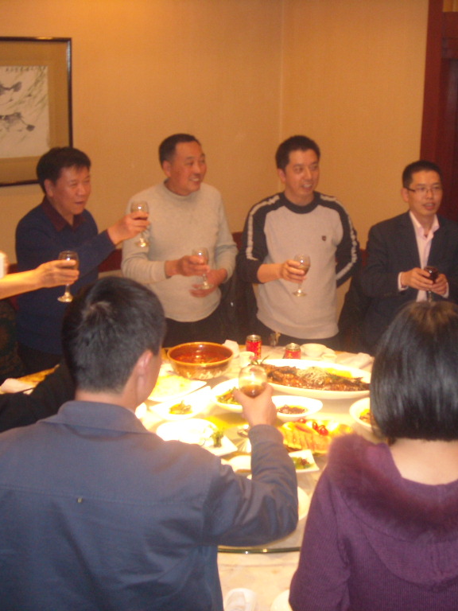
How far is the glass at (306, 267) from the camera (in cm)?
327.0
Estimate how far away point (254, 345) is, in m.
3.48
